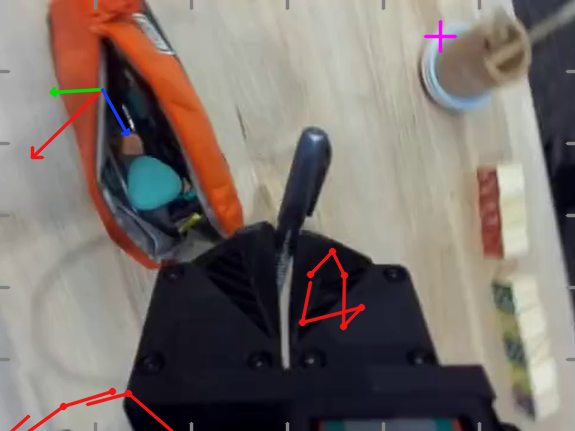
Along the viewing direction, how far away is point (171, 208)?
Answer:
Close to 0.349 m.
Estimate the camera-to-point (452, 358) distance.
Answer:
Point (452, 358) sits about 0.463 m away.
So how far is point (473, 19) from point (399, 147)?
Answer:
I'd say 0.158 m.
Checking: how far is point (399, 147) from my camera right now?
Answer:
I'd estimate 0.433 m.
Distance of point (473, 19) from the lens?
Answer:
About 0.449 m from the camera.
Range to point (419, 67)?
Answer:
It's roughly 0.435 m from the lens.
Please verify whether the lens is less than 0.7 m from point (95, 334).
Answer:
Yes
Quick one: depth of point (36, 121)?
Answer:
That's 0.346 m.
